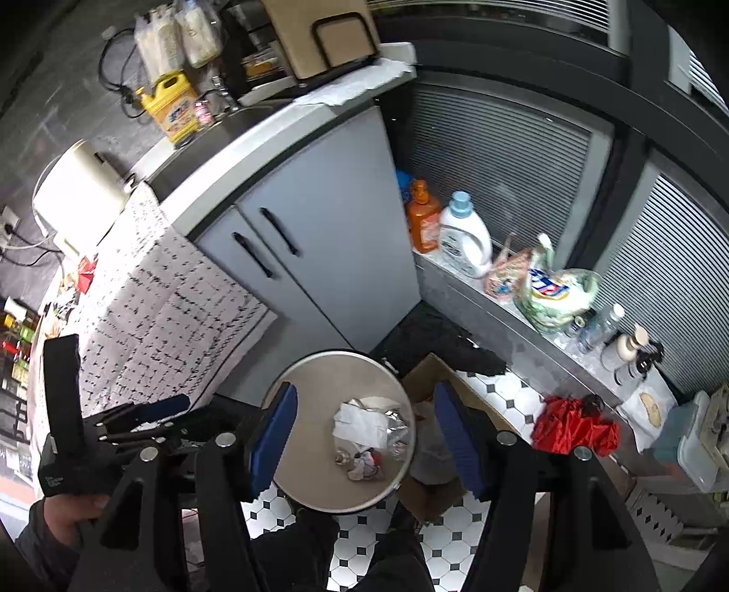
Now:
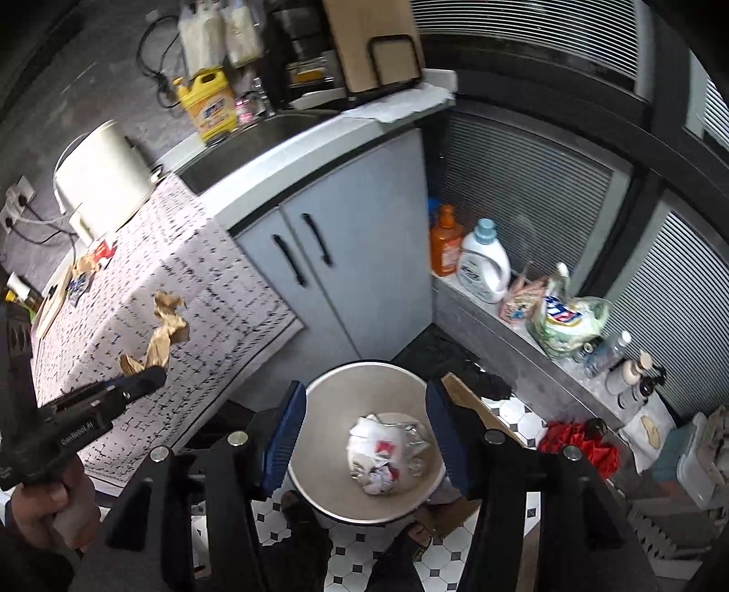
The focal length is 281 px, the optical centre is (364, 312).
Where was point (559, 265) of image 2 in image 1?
[541, 237]
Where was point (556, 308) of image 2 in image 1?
[541, 282]
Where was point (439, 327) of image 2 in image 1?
[429, 304]
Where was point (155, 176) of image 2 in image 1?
[128, 185]
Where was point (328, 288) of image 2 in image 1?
[299, 277]
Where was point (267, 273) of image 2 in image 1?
[233, 271]
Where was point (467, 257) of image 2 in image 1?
[446, 233]
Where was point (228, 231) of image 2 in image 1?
[186, 237]
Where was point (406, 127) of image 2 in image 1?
[362, 107]
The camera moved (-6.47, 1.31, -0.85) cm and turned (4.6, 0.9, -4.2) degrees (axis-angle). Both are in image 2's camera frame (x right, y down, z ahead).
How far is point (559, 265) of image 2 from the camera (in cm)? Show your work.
Match in image 1: (541, 237)
Lens distortion: too large to triangulate
Depth ≈ 49.8 cm
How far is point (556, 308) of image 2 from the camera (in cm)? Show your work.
Match in image 1: (541, 282)
Lens distortion: too large to triangulate
Depth ≈ 55.5 cm
